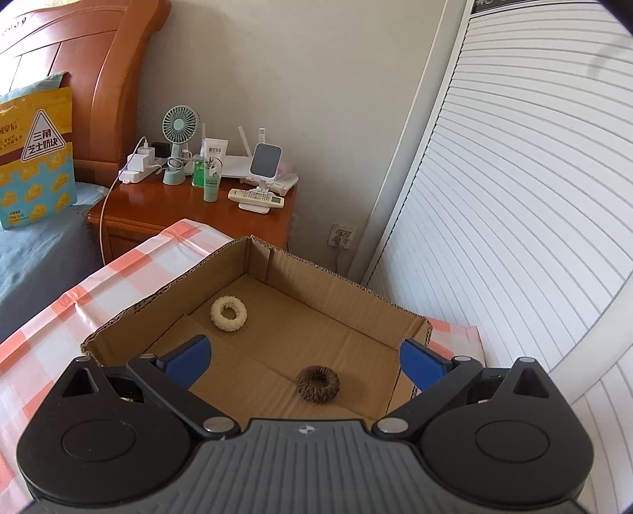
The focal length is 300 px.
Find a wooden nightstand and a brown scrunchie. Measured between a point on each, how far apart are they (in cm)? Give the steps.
Wooden nightstand: pixel (190, 205), depth ~ 64.5 cm
Brown scrunchie: pixel (318, 383), depth ~ 27.4 cm
Gap across the image ~ 38.8 cm
Depth gap = 64.5 - 27.4 = 37.1 cm
Total distance = sqrt(gap across the image**2 + depth gap**2) = sqrt(38.8**2 + 37.1**2) = 53.7 cm
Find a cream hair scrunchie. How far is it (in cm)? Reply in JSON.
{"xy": [228, 314], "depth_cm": 33.8}
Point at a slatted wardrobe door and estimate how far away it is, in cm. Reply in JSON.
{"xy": [514, 197], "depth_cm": 39.3}
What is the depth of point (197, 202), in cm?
66.6
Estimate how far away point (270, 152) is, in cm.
65.4
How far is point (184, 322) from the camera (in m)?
0.30
